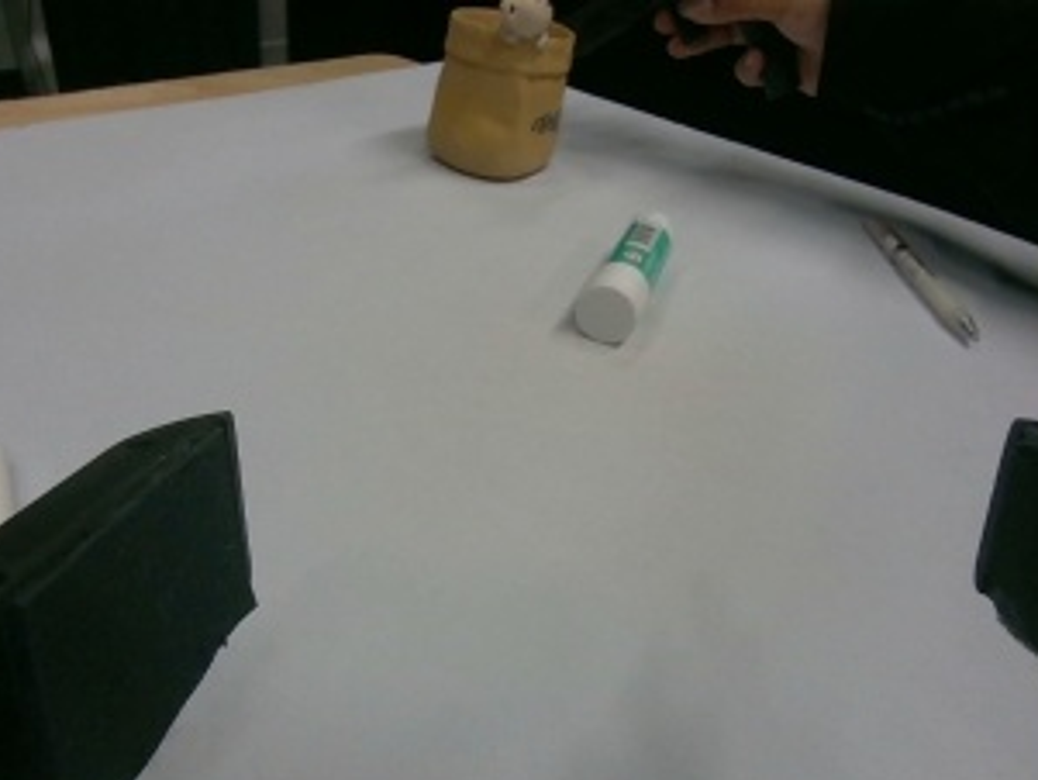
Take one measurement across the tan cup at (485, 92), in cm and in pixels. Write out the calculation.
Actual size: about 6.8 cm
Edge pixels: (440, 83), (559, 107)
Size in the image = sqrt((559 - 440)^2 + (107 - 83)^2) = 121 px
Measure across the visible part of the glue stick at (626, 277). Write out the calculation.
Actual size: about 2.3 cm
Edge pixels: (605, 263), (651, 294)
Size in the image = sqrt((651 - 605)^2 + (294 - 263)^2) = 55 px
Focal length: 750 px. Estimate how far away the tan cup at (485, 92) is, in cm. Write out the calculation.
Distance = focal length * actual size / size in the image = 750 * 6.8 / 121 = 42.1 cm
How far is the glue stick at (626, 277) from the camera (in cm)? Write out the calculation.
Distance = focal length * actual size / size in the image = 750 * 2.3 / 55 = 31.4 cm
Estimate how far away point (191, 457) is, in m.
0.077
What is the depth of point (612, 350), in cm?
30.7
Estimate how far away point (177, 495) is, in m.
0.074
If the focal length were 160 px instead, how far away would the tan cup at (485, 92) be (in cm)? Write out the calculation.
Distance = focal length * actual size / size in the image = 160 * 6.8 / 121 = 9.0 cm
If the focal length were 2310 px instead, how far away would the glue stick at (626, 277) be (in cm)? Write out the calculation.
Distance = focal length * actual size / size in the image = 2310 * 2.3 / 55 = 96.6 cm
